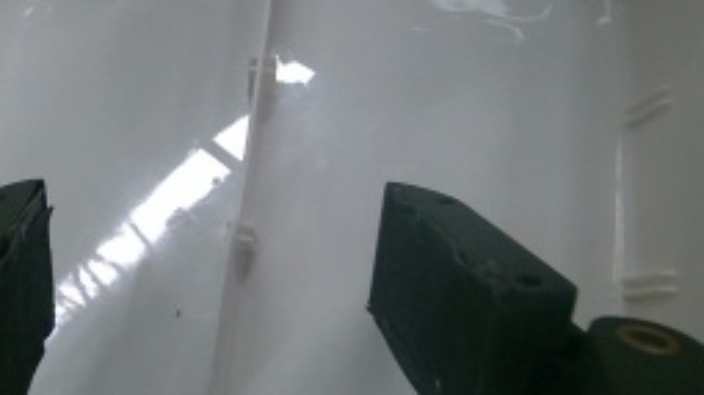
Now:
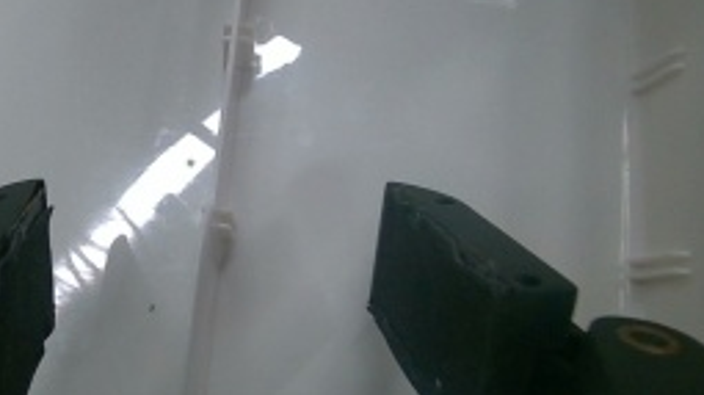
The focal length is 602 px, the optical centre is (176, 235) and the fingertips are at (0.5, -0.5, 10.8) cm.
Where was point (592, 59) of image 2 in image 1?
[588, 93]
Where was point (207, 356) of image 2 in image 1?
[228, 360]
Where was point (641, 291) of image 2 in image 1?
[633, 307]
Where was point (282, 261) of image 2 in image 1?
[300, 272]
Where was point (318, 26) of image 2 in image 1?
[337, 56]
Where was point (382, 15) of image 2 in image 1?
[395, 48]
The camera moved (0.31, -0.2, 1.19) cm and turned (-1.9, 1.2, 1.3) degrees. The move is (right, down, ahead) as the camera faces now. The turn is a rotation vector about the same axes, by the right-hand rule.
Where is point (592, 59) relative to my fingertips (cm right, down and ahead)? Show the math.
Match in image 1: (588, 93)
Lens distortion: small
Without the rotation = (588, 93) rotated by (1.9, -1.2, -1.3) degrees = (570, 65)
Parallax in x = 570 - 592 = -22 px
Pixels from centre = 570 - 176 = 394 px
Depth = (focal length * move right - pixels from centre * move ahead) / parallax = (602 * 0.31 - 394 * 1.19) / (-22) = (186.62 - 468.86) / (-22) = -282.24 / (-22) = 12.8 cm
Right of the camera = (x - centre x) * depth / focal length = (592 - 176) * 12.8 / 602 = 8.8 cm
Down from the camera = (y - centre y) * depth / focal length = (59 - 235) * 12.8 / 602 = -3.7 cm
Offset = (right, down, depth) - fingertips = (8.8, -3.7, 12.8) - (0.5, -0.5, 10.8) = (8.3, -3.2, 2.0) cm
Between the fingers? no
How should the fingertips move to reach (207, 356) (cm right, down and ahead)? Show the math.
Match in image 1: (228, 360)
Lens distortion: small
Without the rotation = (228, 360) rotated by (1.9, -1.2, -1.3) degrees = (218, 338)
Parallax in y = 338 - 356 = -18 px
Pixels from centre = 338 - 235 = 103 px
Depth = (focal length * move down - pixels from centre * move ahead) / parallax = (602 * (-0.2) - 103 * 1.19) / (-18) = (-120.4 - 122.57) / (-18) = -242.97 / (-18) = 13.5 cm
Right of the camera = (x - centre x) * depth / focal length = (207 - 176) * 13.5 / 602 = 0.7 cm
Down from the camera = (y - centre y) * depth / focal length = (356 - 235) * 13.5 / 602 = 2.7 cm
Offset = (right, down, depth) - fingertips = (0.7, 2.7, 13.5) - (0.5, -0.5, 10.8) = (0.2, 3.2, 2.7) cm
Between the fingers? no
